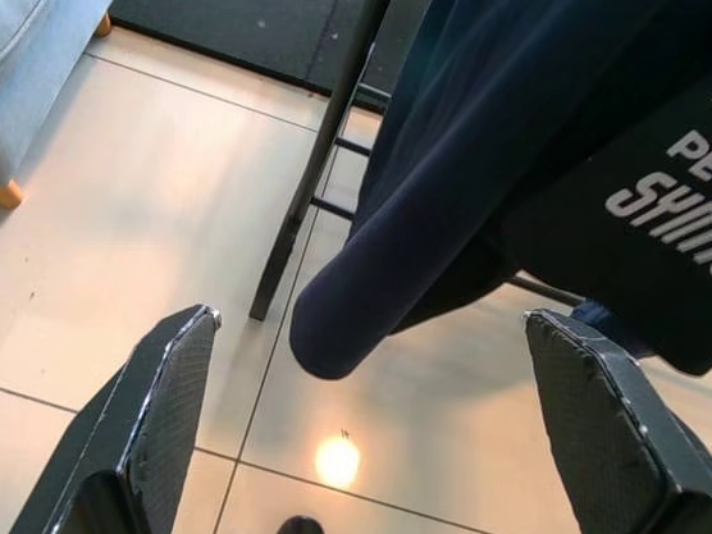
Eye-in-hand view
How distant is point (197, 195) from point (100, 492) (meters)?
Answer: 0.836 meters
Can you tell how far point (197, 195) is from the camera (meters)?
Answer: 0.856 meters
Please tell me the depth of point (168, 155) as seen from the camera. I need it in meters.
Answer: 0.871 meters
